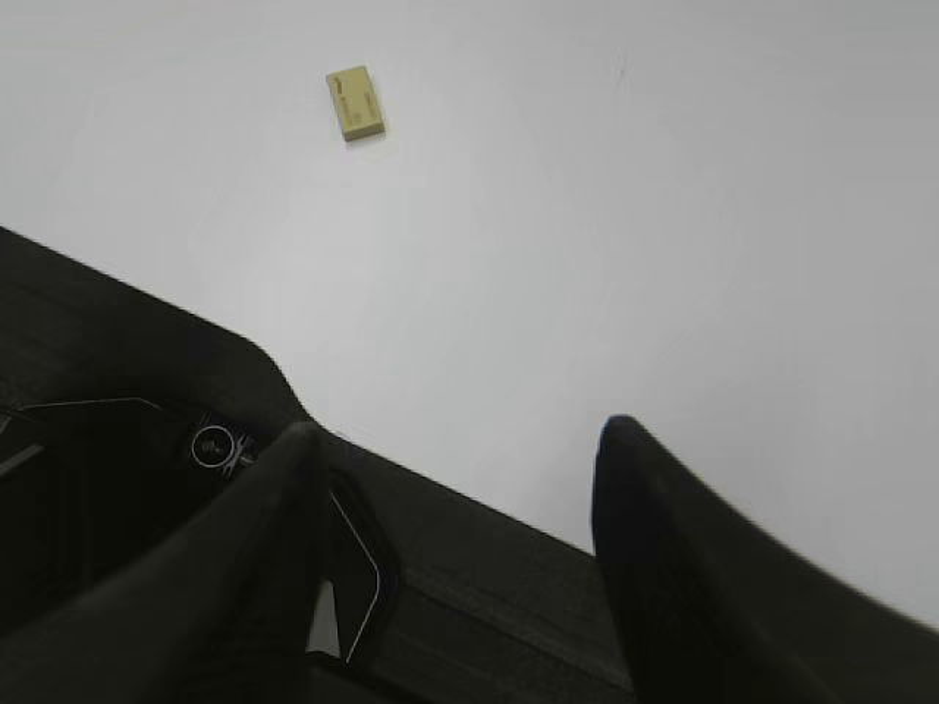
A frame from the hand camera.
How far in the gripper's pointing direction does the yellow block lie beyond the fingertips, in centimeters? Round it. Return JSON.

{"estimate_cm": 28}

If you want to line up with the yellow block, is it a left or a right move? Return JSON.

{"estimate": "left"}

